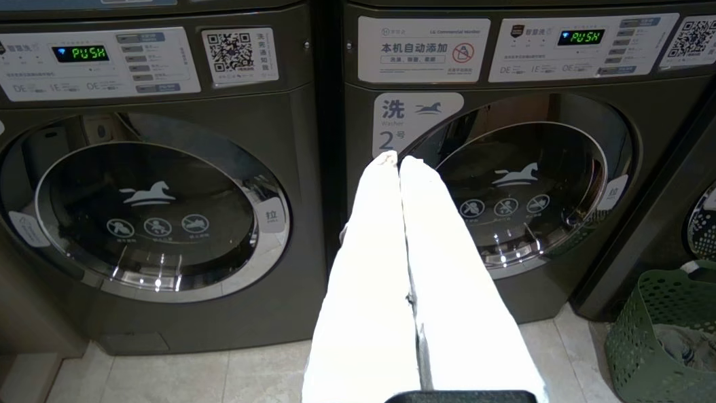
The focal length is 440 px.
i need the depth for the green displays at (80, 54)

24.5 inches

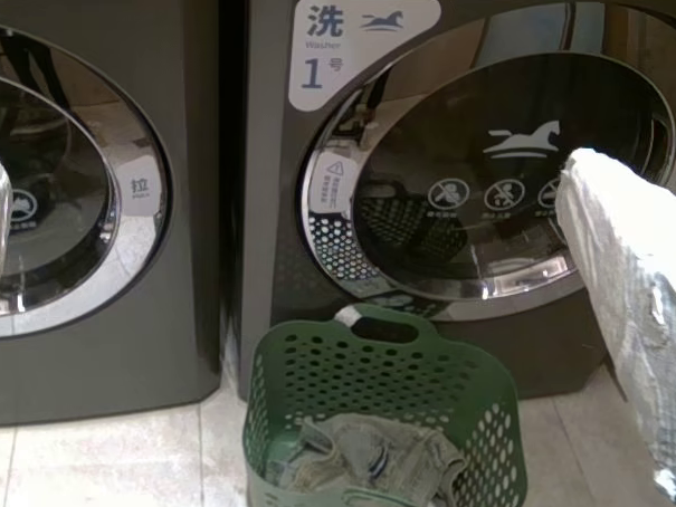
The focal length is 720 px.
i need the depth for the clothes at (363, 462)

47.9 inches

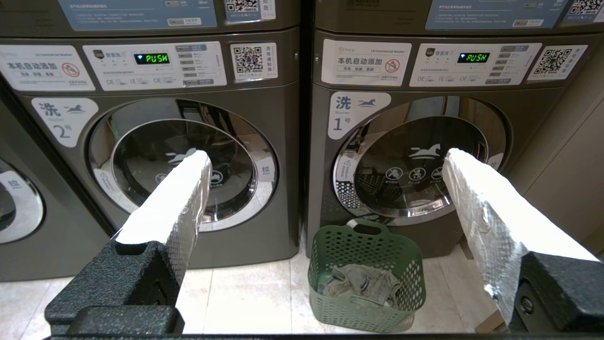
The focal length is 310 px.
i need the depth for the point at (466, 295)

51.0 inches

